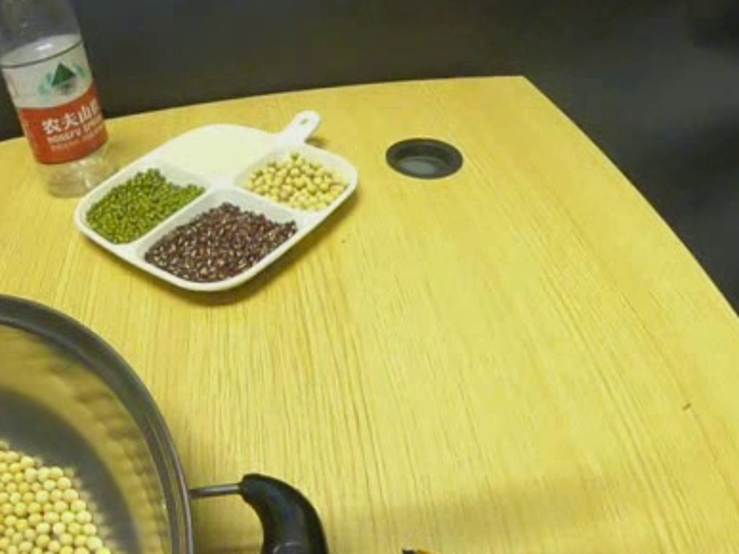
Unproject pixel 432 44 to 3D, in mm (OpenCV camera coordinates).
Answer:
(66, -238, 522)

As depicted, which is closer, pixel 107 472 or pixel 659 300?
pixel 107 472

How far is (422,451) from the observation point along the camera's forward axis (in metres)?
0.253

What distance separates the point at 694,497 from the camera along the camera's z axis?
230 millimetres

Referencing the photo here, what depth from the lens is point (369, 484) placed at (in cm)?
24.0

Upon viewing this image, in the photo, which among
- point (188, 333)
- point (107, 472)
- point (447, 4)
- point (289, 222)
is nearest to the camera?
point (107, 472)

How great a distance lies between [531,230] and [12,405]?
0.308m

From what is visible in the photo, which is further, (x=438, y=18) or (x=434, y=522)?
(x=438, y=18)

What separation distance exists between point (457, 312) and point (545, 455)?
99 mm

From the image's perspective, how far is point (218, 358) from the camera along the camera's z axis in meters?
0.295

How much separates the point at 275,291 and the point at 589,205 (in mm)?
218

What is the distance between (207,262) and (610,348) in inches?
8.77

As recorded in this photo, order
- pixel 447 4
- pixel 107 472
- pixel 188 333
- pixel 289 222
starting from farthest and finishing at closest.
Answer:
pixel 447 4
pixel 289 222
pixel 188 333
pixel 107 472

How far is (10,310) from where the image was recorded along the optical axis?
0.223 meters

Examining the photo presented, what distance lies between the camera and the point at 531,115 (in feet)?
1.610

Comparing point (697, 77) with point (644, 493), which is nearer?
point (644, 493)

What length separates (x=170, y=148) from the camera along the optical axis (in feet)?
1.410

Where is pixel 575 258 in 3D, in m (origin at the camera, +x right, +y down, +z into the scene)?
(0.123, -0.013, 0.349)

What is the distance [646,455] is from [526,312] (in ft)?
0.349

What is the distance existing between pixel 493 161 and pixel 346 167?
112 millimetres

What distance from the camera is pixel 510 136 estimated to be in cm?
46.1

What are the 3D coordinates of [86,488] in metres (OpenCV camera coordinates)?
(-0.112, 0.098, 0.215)

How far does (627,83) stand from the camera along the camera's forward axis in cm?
53.7
